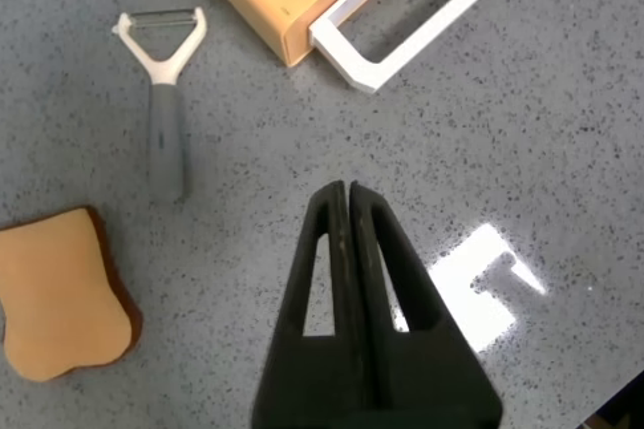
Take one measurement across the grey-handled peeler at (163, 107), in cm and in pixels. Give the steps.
Actual size ≈ 14.2 cm
Edge pixels: (158, 10), (169, 201)
Size in pixels = √((169 − 158)² + (201 − 10)²) = 191 px
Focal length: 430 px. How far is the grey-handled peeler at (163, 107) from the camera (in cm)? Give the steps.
Distance from the camera = focal length × actual size / size in pixels = 430 × 14.2 / 191 = 32.0 cm
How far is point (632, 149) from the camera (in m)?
0.321
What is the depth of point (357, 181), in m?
0.325
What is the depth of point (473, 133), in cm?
32.2
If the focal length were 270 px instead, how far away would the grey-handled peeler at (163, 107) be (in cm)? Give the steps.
Distance from the camera = focal length × actual size / size in pixels = 270 × 14.2 / 191 = 20.1 cm
